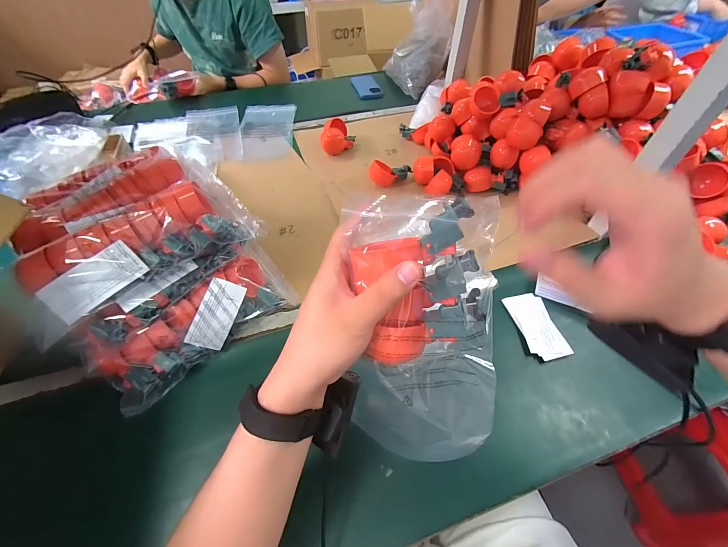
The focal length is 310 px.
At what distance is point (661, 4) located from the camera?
1.377m

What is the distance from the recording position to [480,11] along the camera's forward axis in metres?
0.854

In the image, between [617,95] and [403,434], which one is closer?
[403,434]

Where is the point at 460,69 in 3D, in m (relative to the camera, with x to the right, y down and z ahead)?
(0.282, -0.598, 0.921)

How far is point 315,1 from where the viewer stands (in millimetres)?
2061

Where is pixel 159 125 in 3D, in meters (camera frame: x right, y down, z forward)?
(-0.581, -0.420, 0.890)

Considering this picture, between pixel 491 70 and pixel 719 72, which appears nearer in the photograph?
pixel 719 72

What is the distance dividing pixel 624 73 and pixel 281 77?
3.423ft

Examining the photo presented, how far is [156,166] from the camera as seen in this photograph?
47.3cm

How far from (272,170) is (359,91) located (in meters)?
0.484

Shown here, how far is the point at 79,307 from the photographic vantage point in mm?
361

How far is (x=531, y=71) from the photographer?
0.799 m

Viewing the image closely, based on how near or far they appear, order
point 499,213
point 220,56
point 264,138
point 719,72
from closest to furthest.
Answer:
point 499,213, point 719,72, point 264,138, point 220,56

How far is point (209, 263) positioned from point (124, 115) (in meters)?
0.840

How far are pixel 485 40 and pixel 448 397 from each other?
1.022 metres

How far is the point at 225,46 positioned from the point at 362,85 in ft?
1.671

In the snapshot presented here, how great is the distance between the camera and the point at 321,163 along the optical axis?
79.8 cm

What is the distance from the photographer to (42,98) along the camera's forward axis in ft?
2.646

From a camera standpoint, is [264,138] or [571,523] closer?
[264,138]

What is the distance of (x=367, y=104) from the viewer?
103.4 cm

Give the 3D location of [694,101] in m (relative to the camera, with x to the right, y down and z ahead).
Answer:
(0.452, -0.235, 0.429)

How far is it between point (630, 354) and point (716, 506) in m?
1.289

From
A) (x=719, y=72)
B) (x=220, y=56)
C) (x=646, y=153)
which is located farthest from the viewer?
(x=220, y=56)
